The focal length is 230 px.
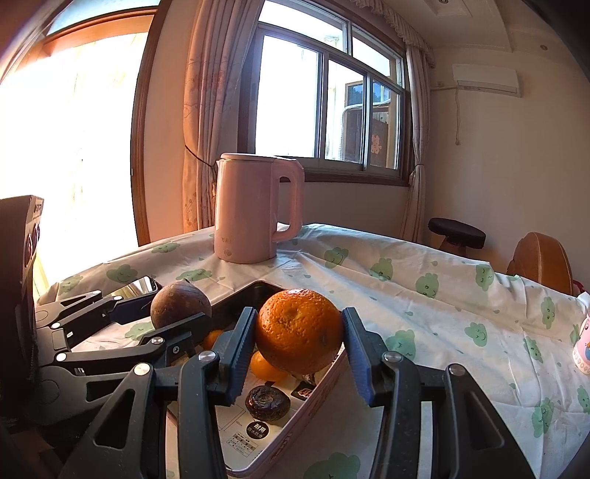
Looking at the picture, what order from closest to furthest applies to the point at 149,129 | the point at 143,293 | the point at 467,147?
the point at 143,293 → the point at 149,129 → the point at 467,147

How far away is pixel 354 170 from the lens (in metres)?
1.676

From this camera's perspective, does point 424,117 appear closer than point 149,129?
No

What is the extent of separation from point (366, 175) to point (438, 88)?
158.9 cm

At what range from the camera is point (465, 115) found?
1558mm

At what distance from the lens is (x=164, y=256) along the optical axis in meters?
0.406

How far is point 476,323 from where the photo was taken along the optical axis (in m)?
0.270

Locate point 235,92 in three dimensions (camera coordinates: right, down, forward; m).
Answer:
(-0.303, -0.787, 0.868)

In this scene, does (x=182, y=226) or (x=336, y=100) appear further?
(x=336, y=100)

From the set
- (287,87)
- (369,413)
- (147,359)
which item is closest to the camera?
(147,359)

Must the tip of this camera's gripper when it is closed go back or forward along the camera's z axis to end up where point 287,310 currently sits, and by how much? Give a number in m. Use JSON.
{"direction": "back", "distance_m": 0.025}

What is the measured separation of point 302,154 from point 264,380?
144.9cm

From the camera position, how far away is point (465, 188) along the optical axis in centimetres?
181.9

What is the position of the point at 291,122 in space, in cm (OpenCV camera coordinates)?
(-3.7, -84.3, 127.8)

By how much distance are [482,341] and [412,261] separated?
20.2 centimetres

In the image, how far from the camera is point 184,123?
792 millimetres

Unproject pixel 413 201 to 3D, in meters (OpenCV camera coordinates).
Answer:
(1.184, -0.536, 2.065)

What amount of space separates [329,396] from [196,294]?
153 mm

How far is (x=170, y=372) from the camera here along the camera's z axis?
0.067 metres

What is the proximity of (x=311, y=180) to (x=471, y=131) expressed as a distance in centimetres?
191.8

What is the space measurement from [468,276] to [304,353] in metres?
0.389

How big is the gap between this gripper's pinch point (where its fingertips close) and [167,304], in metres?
0.088

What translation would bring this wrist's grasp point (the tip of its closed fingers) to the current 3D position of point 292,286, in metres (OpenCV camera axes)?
(-0.009, 0.016, 0.241)

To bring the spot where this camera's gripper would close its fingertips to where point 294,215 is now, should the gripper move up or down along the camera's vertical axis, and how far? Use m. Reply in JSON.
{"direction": "up", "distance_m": 0.112}

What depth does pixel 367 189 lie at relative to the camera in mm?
1742

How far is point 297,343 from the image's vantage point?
9.4 cm

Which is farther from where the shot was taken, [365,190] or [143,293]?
[365,190]
